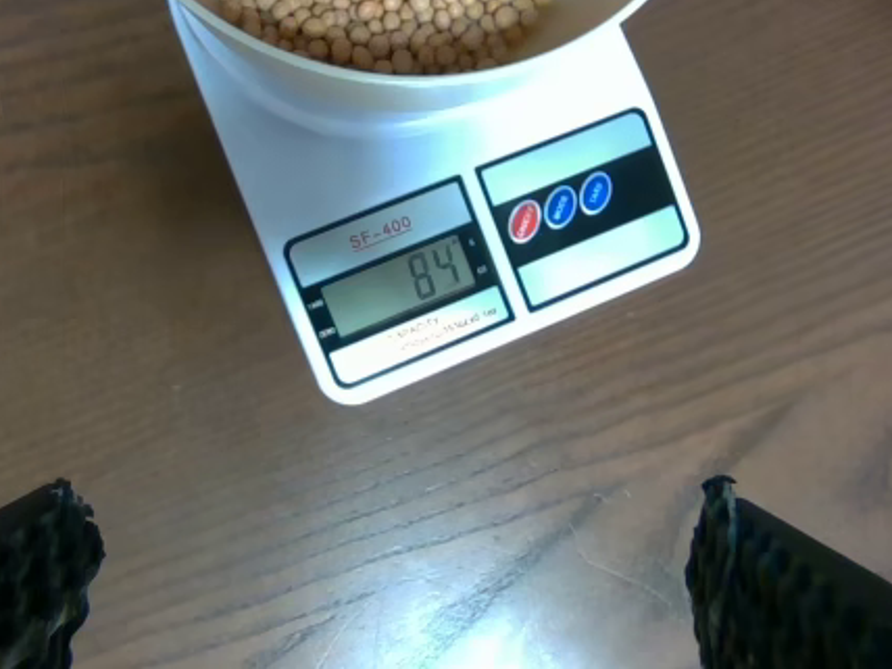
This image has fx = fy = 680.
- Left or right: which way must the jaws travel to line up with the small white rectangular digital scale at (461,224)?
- right
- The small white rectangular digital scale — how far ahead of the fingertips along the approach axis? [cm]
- roughly 16.1 cm
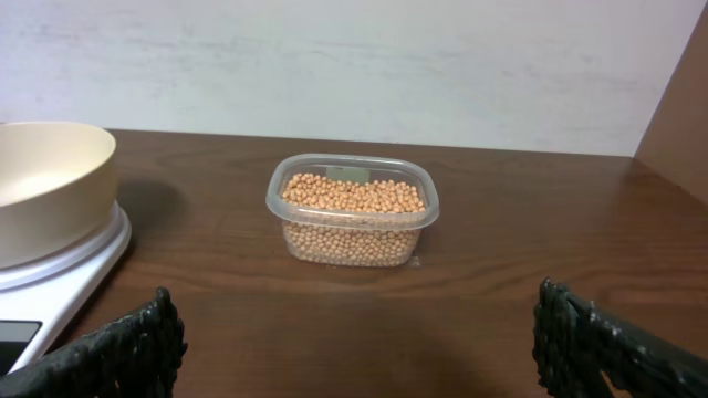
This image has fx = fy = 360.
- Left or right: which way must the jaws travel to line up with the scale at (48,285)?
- left
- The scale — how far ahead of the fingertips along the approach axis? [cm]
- roughly 15.0 cm
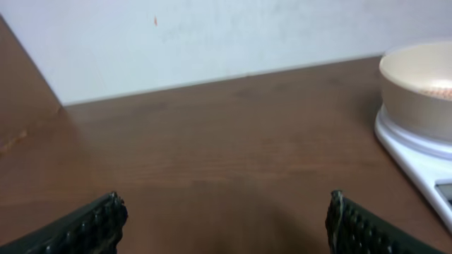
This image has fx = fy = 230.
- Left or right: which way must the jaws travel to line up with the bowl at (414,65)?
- right
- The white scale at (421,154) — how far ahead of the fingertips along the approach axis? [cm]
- roughly 15.1 cm
